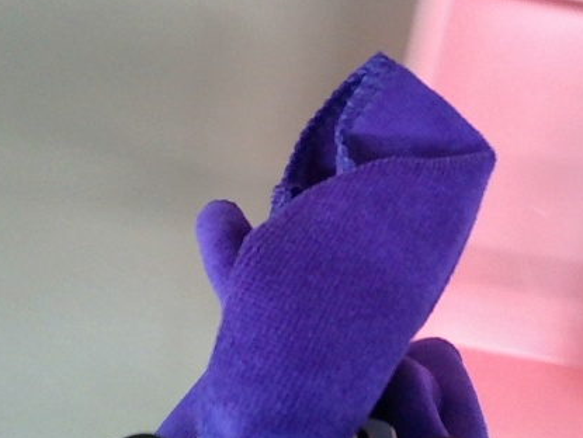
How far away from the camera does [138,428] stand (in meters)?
0.601

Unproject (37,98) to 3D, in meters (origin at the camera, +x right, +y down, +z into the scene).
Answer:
(-0.187, -0.089, 0.417)

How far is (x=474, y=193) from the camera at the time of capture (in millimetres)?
128

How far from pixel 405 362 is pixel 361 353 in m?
0.045

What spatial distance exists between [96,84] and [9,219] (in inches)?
6.22

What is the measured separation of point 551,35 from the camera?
0.329 metres

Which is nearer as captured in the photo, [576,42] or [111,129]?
[576,42]

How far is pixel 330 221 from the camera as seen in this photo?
12.1cm

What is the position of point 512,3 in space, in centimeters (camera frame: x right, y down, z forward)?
(13.9, -13.6, 32.4)

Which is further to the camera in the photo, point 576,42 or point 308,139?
point 576,42

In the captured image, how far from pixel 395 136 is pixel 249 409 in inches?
2.96

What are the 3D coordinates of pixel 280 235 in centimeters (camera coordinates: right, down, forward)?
(-0.2, 0.3, 12.1)

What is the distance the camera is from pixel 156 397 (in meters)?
0.570

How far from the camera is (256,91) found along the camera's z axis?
38.5 cm

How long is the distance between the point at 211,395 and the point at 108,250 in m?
0.395

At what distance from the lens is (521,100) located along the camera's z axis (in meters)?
0.354

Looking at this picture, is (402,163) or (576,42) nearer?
(402,163)

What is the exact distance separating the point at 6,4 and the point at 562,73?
379mm

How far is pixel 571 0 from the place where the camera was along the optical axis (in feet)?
1.038

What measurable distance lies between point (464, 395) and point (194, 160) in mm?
310

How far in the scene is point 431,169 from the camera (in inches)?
5.03

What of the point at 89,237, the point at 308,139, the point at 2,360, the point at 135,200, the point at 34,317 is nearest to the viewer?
the point at 308,139

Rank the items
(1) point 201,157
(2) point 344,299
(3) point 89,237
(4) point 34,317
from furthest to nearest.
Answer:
(4) point 34,317 > (3) point 89,237 > (1) point 201,157 > (2) point 344,299
